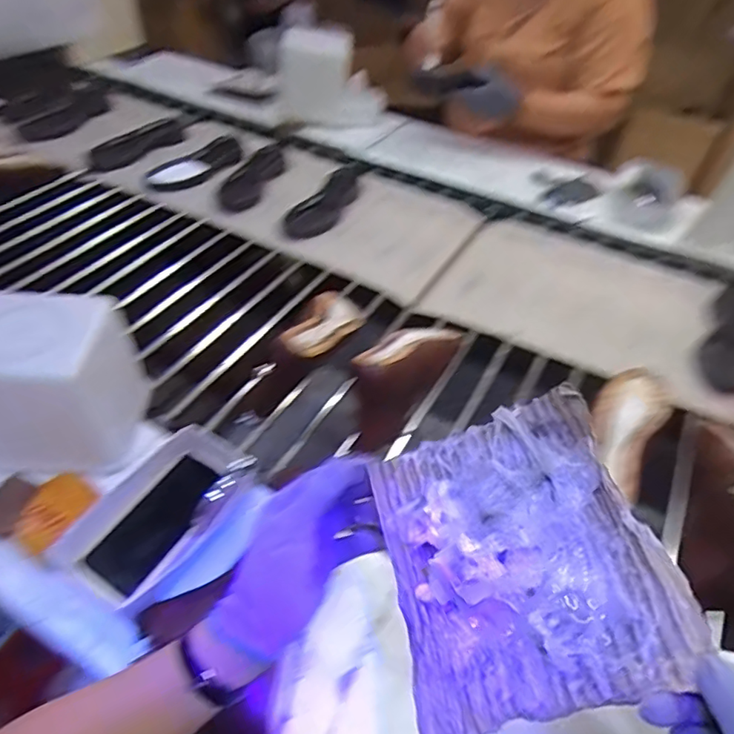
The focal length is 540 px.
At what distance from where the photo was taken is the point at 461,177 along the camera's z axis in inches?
50.15

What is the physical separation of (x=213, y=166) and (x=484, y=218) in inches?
24.65

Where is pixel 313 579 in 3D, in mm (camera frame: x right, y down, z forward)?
(-37, 145, 368)

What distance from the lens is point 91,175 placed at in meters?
1.215

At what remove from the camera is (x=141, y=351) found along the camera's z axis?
84.6 cm

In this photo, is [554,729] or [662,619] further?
[554,729]

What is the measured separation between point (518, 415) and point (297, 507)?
6.34 inches

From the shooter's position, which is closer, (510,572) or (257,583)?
(510,572)

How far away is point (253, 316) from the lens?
913mm

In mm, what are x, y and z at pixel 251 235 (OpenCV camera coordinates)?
(-225, -257, 1054)

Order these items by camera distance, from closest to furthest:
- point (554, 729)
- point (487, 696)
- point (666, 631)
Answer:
point (666, 631) → point (487, 696) → point (554, 729)

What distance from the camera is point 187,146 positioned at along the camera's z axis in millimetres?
1364

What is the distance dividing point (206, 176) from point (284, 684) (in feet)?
3.475

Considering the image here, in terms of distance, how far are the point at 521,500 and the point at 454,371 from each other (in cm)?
56.2

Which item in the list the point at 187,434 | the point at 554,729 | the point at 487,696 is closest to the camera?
the point at 487,696

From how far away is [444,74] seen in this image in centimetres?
118.5

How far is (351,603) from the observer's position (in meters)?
0.553

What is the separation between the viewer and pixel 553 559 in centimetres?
30.2

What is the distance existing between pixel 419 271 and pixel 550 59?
25.24 inches

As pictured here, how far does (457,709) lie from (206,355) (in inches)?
26.50

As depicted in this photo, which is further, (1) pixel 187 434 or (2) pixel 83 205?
(2) pixel 83 205

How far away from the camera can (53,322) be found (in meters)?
0.585

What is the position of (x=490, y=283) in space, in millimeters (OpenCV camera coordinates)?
(227, -153, 990)
